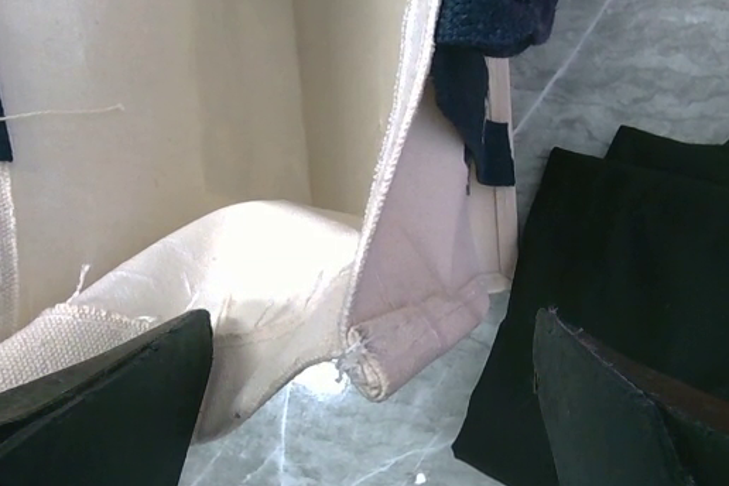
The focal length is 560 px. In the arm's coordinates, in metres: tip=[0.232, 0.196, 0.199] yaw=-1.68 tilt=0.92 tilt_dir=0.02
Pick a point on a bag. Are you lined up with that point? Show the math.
Bag: pixel (173, 115)
Where the gripper would land if lowered straight down: (436, 298)
Offset right in the picture: about -0.075 m
Offset up in the picture: about 0.068 m
Picture right, in the arm's axes = (cos(yaw), sin(yaw)) = (cos(-1.68), sin(-1.68)) = (-0.109, -0.994)
Picture up, in the arm's axes = (-sin(yaw), cos(yaw)) = (0.994, -0.109)
Move = offset right * picture right + offset up * picture up = -0.075 * (-0.109, -0.994) + 0.068 * (0.994, -0.109) = (0.076, 0.067) m
Goal = tip + move = (0.232, 0.196) + (0.076, 0.067) = (0.308, 0.263) m
Distance to move = sqrt(0.076^2 + 0.067^2) = 0.101 m
Lined up (within 0.02 m)? 0.101 >= 0.02, so no
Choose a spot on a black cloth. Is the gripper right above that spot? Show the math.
Black cloth: pixel (681, 252)
Where the gripper would land if lowered straight down: (436, 298)
Offset right in the picture: about 0.131 m
Offset up in the picture: about 0.026 m
Picture right, in the arm's axes = (cos(yaw), sin(yaw)) = (cos(-1.68), sin(-1.68)) = (-0.109, -0.994)
Picture up, in the arm's axes = (-sin(yaw), cos(yaw)) = (0.994, -0.109)
Move = offset right * picture right + offset up * picture up = 0.131 * (-0.109, -0.994) + 0.026 * (0.994, -0.109) = (0.012, -0.133) m
Goal = tip + move = (0.232, 0.196) + (0.012, -0.133) = (0.244, 0.063) m
Distance to move = sqrt(0.012^2 + (-0.133)^2) = 0.134 m
Lined up (within 0.02 m)? 0.134 >= 0.02, so no
